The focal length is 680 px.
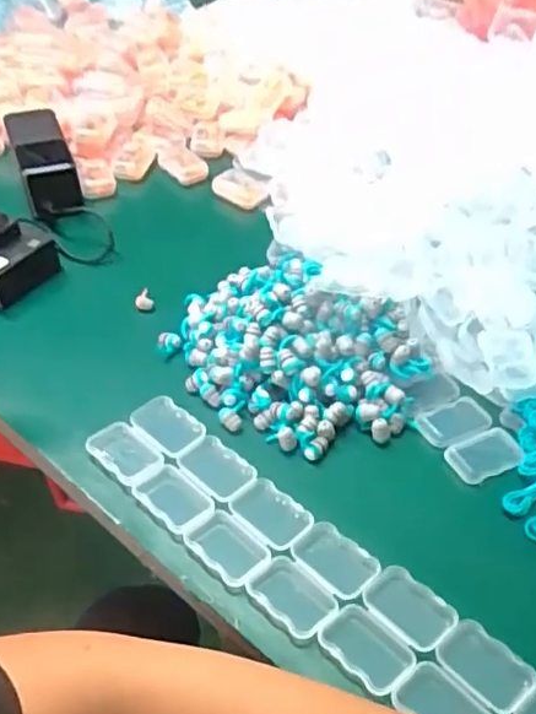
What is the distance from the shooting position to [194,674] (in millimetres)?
274

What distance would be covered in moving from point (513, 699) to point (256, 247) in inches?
19.02

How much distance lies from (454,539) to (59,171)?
52.5cm

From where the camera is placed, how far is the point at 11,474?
1418 millimetres

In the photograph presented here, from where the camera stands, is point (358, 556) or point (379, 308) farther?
point (379, 308)

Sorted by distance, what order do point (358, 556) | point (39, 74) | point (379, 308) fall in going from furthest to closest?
1. point (39, 74)
2. point (379, 308)
3. point (358, 556)

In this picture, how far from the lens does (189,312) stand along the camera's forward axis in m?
0.62

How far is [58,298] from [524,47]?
615mm

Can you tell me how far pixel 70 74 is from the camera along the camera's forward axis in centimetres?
94.0

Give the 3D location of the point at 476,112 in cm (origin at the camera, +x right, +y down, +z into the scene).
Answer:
(24.7, -27.4, 88.3)

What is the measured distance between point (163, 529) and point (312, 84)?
63.4 cm

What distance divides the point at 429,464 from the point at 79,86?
680 millimetres

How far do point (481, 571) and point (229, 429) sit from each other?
8.66 inches

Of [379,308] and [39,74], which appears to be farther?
[39,74]

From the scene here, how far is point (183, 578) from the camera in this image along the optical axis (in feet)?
1.40

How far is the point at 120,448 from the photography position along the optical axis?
1.669ft

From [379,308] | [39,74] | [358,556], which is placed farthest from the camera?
[39,74]

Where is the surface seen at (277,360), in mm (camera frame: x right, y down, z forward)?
(8, 7, 529)

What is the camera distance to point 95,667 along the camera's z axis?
0.862ft

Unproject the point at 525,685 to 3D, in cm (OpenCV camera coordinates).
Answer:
(15.2, 19.2, 36.5)

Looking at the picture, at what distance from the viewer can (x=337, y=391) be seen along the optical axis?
52.4 cm

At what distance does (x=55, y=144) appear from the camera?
2.554 ft
